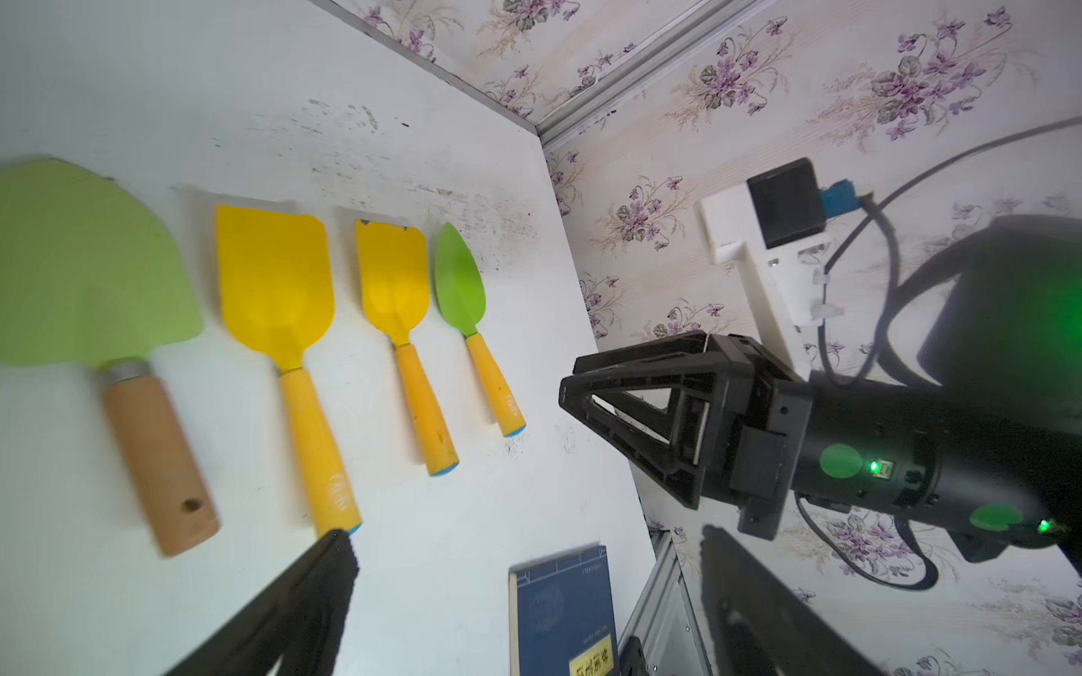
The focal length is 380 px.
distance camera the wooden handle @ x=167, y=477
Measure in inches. 7.0in from the camera.
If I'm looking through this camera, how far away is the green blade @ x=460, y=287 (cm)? Approximately 40.1cm.
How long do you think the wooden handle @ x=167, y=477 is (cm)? I'd guess 8.2cm.
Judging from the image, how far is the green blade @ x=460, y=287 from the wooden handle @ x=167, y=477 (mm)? The distance is about 266mm.
